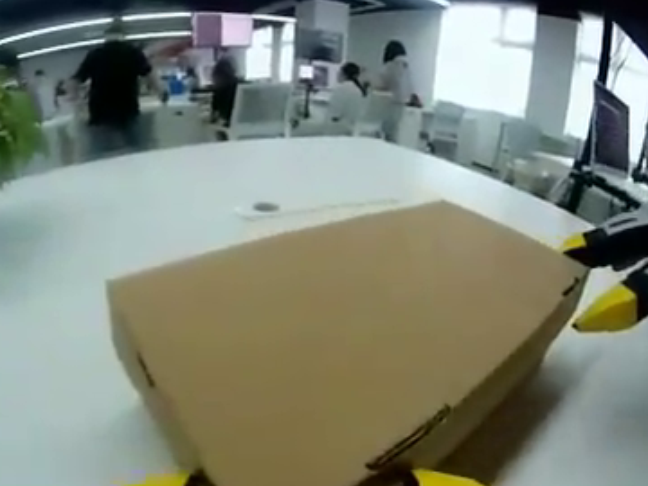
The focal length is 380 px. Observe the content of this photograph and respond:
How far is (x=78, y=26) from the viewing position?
13.886ft

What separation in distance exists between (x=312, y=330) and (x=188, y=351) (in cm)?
4.8

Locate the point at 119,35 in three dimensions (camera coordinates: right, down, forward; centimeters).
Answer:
(-140.5, -157.3, 215.9)

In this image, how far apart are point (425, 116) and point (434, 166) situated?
4034 mm

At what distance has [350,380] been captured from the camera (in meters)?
0.121

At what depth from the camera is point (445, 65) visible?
5269 mm

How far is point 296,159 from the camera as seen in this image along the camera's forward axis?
35.00 inches

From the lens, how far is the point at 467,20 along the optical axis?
4781 millimetres

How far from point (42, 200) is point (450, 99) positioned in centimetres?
569.6

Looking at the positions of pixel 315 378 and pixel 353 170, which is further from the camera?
pixel 353 170

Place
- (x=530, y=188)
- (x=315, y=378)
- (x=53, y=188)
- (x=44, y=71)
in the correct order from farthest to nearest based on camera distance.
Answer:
(x=44, y=71) → (x=530, y=188) → (x=53, y=188) → (x=315, y=378)

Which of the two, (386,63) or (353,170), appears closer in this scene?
(353,170)

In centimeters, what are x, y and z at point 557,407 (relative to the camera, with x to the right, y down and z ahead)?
(18.4, 11.8, 23.4)

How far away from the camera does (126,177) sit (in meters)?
0.703

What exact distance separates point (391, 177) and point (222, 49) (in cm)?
312.8

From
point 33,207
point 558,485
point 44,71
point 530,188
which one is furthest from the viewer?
point 44,71

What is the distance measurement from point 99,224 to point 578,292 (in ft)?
1.855

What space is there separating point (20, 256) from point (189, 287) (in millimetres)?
395

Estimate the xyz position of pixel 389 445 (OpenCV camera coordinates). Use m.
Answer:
(0.020, 0.058, 0.098)

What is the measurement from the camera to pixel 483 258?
0.728 feet

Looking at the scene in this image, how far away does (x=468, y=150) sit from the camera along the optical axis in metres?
4.871

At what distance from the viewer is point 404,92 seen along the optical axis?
11.890 ft

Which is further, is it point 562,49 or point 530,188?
point 562,49
